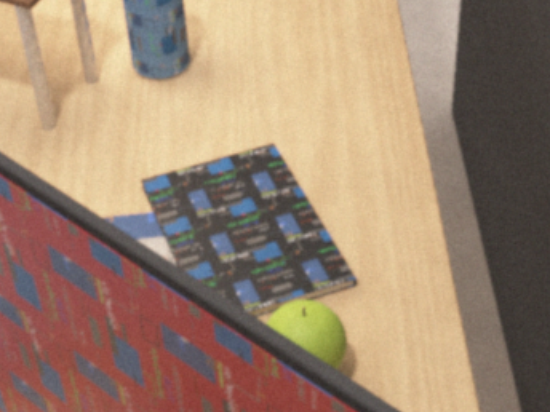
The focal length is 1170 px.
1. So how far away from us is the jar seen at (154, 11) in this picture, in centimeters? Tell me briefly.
About 127 cm.
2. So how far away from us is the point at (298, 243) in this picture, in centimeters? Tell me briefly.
About 112 cm.
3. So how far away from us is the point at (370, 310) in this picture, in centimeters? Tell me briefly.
About 107 cm.
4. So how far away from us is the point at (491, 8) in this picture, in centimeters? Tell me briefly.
About 197 cm.
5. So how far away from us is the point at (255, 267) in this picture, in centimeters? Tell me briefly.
About 110 cm.
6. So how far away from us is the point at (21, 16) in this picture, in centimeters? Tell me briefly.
About 118 cm.
